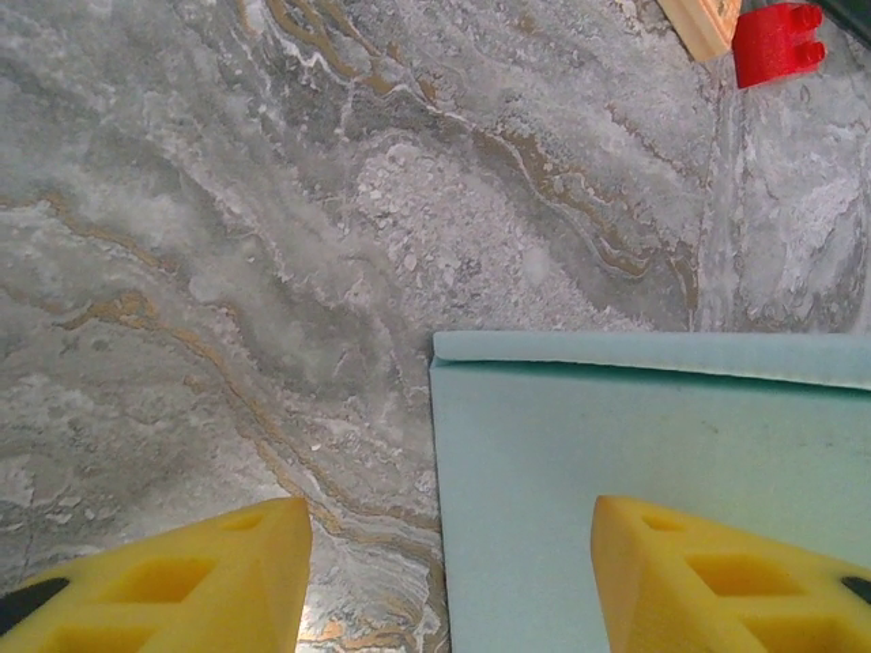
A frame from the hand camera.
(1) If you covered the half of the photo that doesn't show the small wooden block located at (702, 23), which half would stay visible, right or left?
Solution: right
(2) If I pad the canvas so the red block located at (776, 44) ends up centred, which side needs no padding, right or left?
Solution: left
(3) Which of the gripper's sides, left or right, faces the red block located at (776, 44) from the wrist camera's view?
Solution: right
